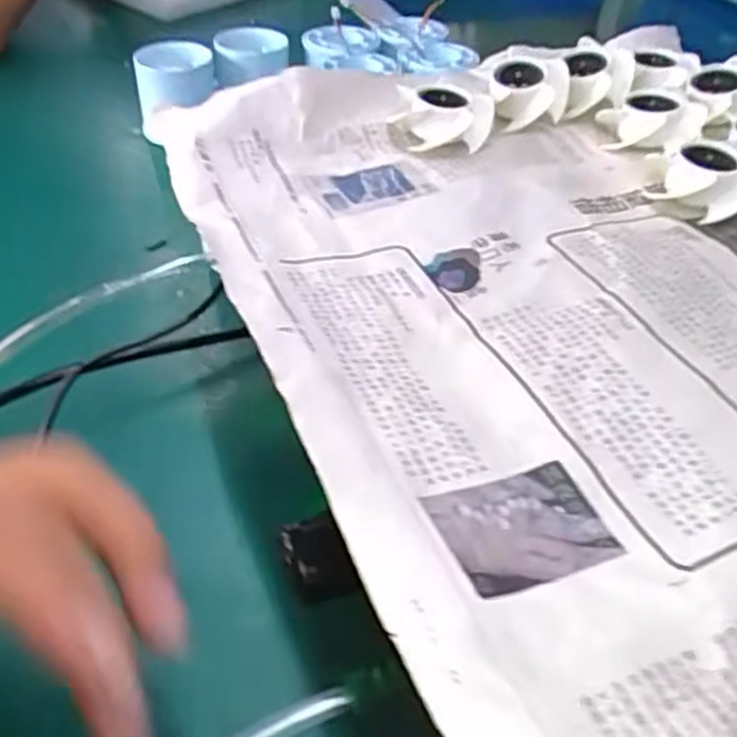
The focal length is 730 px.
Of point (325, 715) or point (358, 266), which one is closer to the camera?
point (325, 715)

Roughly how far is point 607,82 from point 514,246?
0.440 ft

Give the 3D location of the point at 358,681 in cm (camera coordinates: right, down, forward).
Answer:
(-0.3, 9.1, 21.1)

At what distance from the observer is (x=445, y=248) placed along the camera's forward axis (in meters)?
0.261

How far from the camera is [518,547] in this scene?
0.168 metres

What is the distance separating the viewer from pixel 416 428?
0.627 feet

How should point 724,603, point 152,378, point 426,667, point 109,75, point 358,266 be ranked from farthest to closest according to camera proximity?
point 109,75 → point 152,378 → point 358,266 → point 724,603 → point 426,667

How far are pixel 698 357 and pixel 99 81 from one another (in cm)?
63.5

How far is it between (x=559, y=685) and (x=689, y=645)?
31mm

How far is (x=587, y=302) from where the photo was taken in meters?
0.235

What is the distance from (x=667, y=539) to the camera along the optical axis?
0.173m

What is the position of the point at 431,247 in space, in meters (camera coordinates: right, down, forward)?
(0.023, -0.044, 0.263)

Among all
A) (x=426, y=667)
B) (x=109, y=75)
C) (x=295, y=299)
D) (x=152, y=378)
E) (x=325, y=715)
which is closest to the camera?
(x=426, y=667)

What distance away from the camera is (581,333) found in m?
0.224

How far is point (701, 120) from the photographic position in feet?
1.039

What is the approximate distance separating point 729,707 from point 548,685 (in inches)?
1.43

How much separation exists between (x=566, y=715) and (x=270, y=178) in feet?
0.724

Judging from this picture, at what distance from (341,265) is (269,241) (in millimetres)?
27

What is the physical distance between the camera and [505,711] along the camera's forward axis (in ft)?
0.440

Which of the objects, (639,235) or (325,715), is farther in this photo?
(639,235)

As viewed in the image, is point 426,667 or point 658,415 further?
point 658,415

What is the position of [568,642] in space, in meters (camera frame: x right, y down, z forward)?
(0.041, 0.057, 0.151)

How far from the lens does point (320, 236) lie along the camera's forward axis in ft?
0.866
